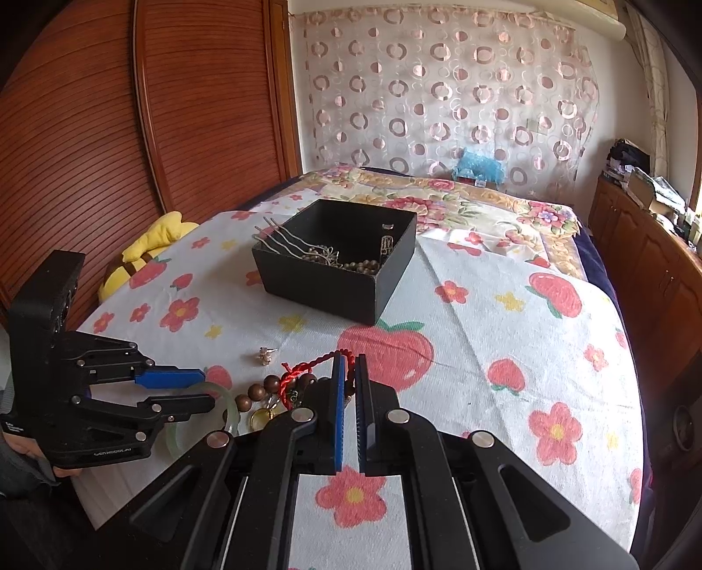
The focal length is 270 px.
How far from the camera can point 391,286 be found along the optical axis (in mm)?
254

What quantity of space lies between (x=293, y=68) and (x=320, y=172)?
1302mm

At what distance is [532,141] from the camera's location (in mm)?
1343

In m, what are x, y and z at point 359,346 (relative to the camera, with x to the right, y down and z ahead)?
(0.008, 0.042, 0.222)

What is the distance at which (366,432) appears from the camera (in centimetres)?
7.5

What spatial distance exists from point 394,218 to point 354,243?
6.3 cm

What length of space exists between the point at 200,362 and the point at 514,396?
0.876 ft

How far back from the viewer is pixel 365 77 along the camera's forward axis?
5.050ft

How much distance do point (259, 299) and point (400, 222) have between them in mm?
173

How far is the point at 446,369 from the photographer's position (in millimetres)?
198

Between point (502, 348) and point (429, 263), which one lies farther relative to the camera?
point (429, 263)

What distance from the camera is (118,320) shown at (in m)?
0.260

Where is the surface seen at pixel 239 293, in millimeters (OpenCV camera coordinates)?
(-123, -3, 285)

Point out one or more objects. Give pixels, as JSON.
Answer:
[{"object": "wood panelling", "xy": [110, 154]}]

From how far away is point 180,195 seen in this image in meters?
0.807

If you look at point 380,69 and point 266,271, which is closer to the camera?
point 266,271

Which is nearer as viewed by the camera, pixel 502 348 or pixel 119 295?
pixel 502 348

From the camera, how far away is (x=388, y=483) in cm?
13.7
